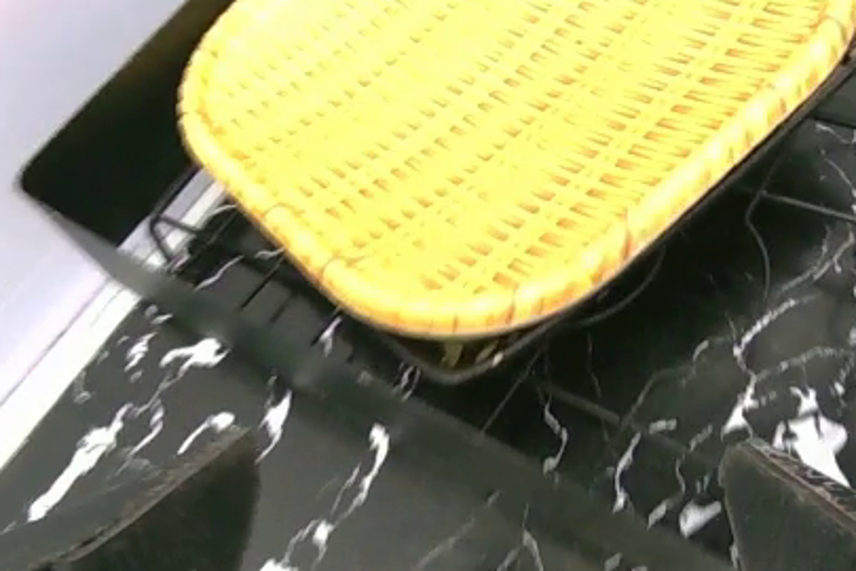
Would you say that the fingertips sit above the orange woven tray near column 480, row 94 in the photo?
No.

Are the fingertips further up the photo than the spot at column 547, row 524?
Yes.

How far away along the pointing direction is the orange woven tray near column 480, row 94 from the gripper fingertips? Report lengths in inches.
6.5 inches from the fingertips.

